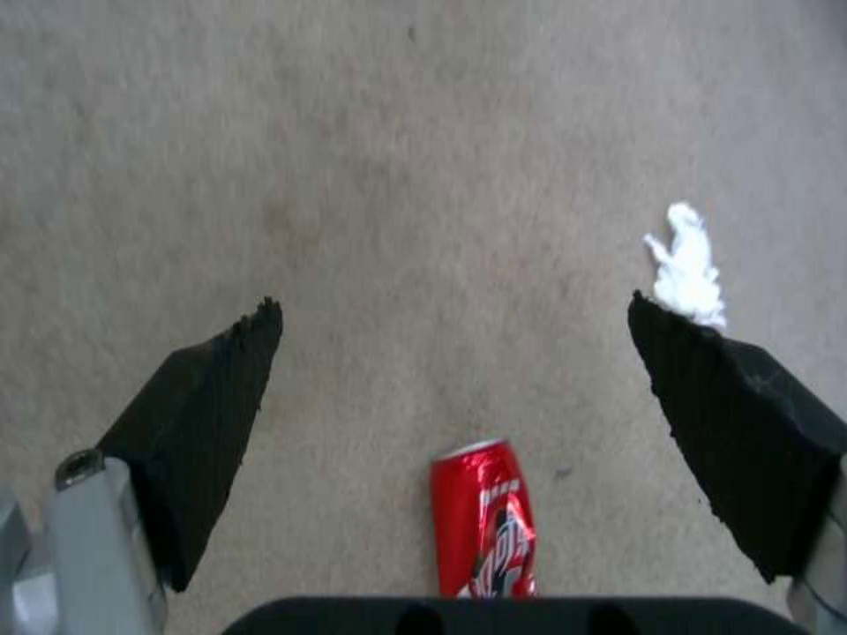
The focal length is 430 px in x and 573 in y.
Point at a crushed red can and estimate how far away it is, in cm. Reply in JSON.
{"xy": [483, 521], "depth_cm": 25.0}
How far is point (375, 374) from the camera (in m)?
0.290
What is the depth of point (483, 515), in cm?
25.0
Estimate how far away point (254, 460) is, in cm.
25.1
